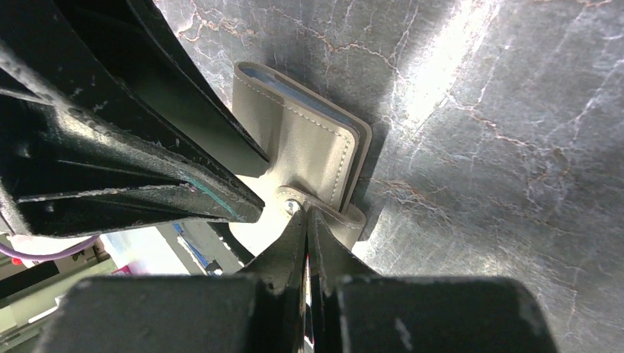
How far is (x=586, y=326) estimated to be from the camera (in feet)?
0.33

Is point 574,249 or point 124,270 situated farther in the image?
point 124,270

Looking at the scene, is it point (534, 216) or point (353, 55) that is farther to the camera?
point (353, 55)

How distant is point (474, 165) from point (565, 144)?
2.5cm

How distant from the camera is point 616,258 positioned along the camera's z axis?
0.09 meters

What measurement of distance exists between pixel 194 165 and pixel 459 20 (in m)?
0.09

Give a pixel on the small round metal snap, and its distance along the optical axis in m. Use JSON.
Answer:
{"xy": [292, 206], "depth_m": 0.152}

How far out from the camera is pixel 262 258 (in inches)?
3.53

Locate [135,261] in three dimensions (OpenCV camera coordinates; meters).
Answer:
(-0.325, 0.156, 0.599)

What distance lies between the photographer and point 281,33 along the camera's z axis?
14.8cm

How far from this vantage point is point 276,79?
15.0cm

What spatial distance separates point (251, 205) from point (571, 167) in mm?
104

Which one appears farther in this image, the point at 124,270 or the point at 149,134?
the point at 124,270

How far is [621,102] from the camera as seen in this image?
78 mm

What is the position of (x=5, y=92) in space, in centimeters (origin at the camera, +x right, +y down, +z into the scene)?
(-6.9, -1.9, 7.4)

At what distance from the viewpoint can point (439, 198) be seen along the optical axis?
121 millimetres

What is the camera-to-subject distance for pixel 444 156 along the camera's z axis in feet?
0.37

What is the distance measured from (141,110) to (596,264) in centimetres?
13.7
